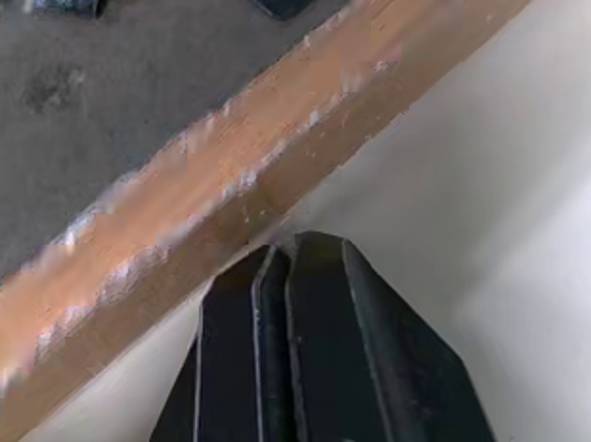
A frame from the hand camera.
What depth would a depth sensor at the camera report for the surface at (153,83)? 95 mm.
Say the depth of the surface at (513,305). 107 mm.
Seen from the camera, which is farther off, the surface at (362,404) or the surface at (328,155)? The surface at (328,155).
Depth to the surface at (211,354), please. 77 mm.
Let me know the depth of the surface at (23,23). 99 mm.
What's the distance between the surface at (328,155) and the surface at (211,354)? 33 mm.
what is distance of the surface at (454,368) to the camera 73 mm.
